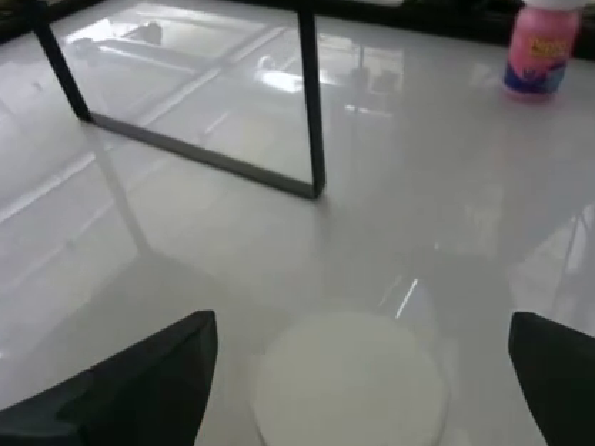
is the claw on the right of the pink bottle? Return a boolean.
False

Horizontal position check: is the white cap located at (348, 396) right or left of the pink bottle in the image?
Left

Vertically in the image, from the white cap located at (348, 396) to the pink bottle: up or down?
Up

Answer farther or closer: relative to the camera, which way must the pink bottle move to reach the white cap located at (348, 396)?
Closer

